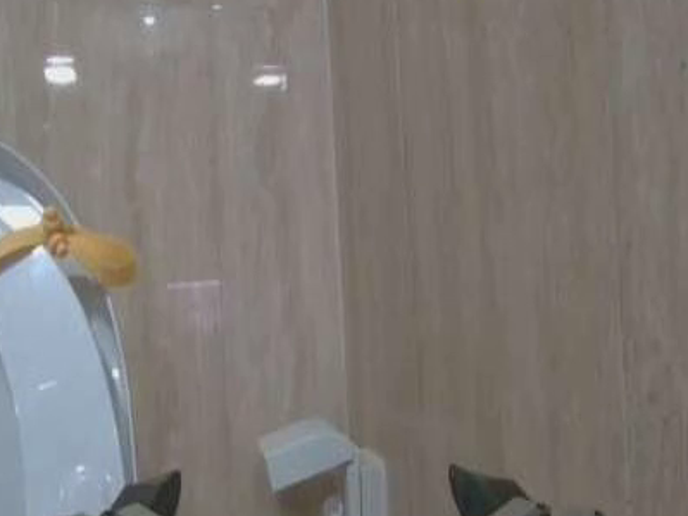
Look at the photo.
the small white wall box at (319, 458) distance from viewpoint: 68.9 cm
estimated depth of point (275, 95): 88.7 cm
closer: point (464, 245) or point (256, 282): point (464, 245)
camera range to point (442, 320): 61.5 cm
